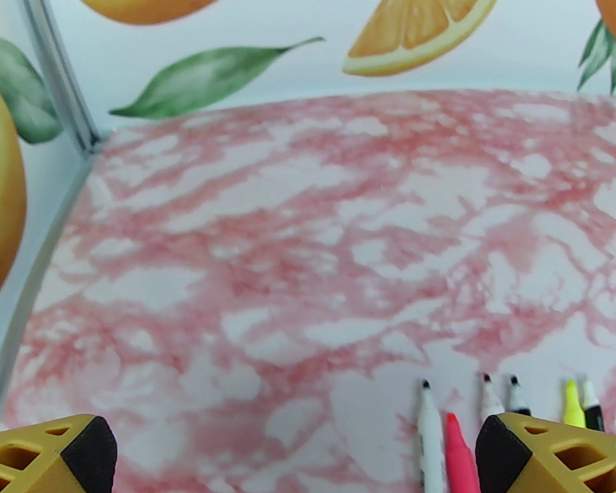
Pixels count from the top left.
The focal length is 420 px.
Of the point at 436,240 and the point at 58,188, the camera is closer to the point at 436,240.
Between the point at 144,237 and the point at 131,479, the one more in the foreground is the point at 131,479.
In this image, the depth of the point at 41,328 is roughly thirty-one centimetres.
